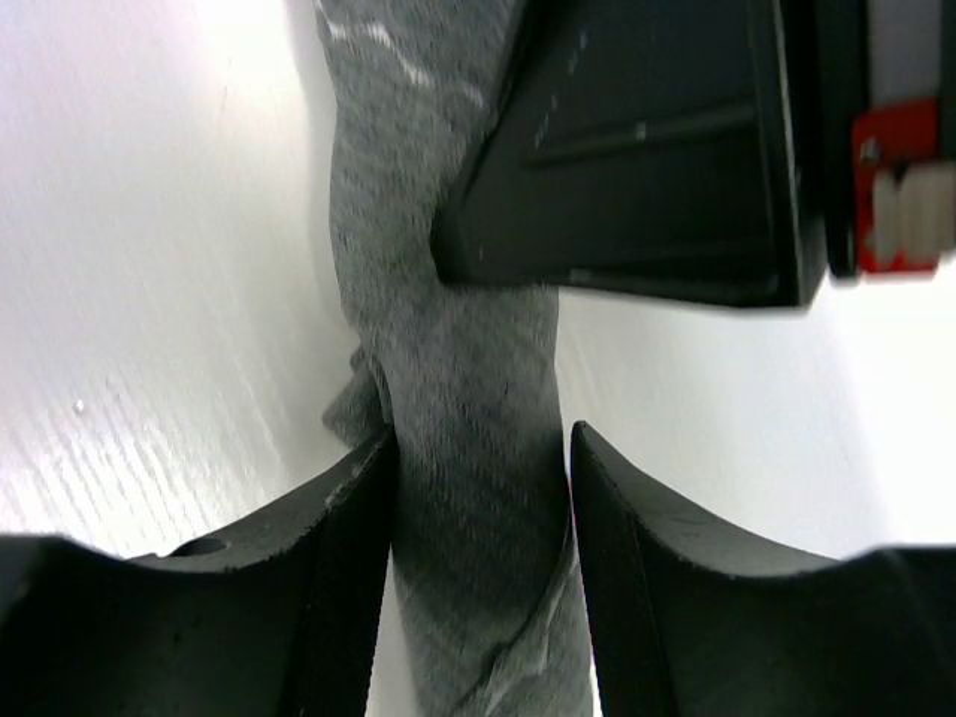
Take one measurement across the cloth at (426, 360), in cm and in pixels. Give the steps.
Physical span ≈ 5.1 cm
Endpoints: (354, 367), (555, 348)
Apparent span = √((555 − 354)² + (367 − 348)²) = 202 px
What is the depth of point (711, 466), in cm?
18.3
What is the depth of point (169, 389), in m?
0.136
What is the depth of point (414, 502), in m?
0.136
